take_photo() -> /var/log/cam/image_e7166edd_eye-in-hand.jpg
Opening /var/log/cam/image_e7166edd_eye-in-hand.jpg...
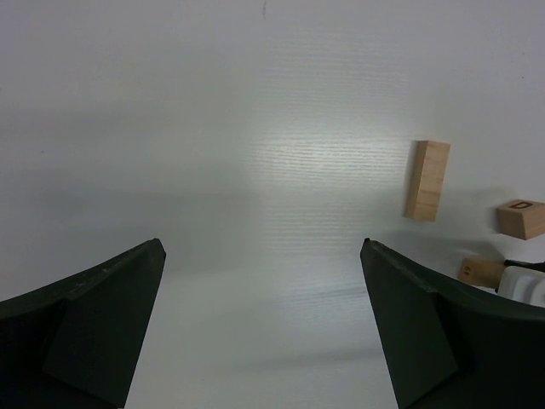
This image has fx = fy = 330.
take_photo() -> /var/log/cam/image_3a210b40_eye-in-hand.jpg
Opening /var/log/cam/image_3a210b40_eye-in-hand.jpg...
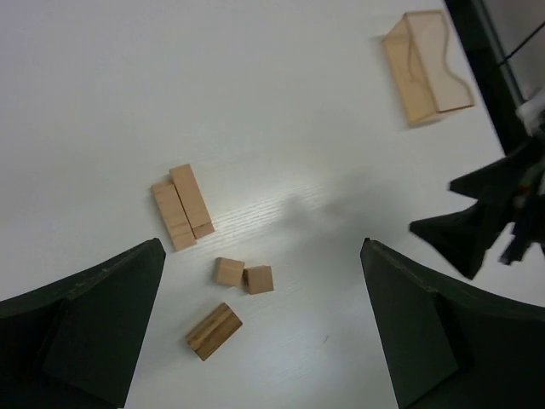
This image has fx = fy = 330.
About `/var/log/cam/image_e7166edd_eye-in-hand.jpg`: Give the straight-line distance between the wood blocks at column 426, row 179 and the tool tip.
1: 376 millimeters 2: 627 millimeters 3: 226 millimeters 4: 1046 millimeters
3: 226 millimeters
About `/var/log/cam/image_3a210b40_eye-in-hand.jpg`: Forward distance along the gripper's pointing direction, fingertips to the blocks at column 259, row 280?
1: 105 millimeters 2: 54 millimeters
1: 105 millimeters
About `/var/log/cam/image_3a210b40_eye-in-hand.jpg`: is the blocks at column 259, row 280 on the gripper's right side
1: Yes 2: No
2: No
